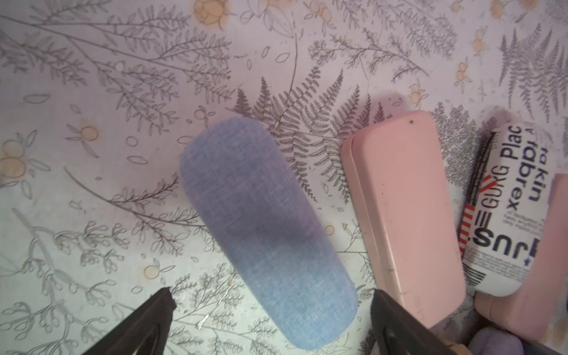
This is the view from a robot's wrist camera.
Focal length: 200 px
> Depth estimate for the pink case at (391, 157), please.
5.6 in
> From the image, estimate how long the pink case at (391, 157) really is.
6.3 in
